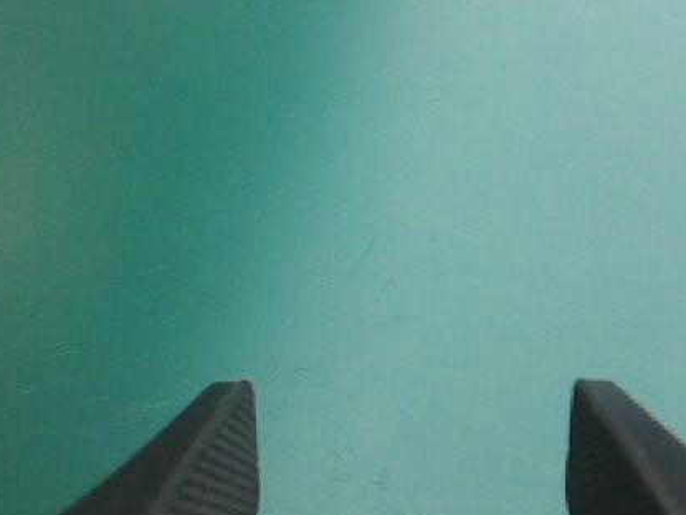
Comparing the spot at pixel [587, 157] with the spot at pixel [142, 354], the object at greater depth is the spot at pixel [587, 157].
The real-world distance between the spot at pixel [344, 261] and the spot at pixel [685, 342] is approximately 189 millimetres.
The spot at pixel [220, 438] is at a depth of 103 millimetres.
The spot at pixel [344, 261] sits 453 millimetres from the camera.
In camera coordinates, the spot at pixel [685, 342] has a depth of 431 millimetres.
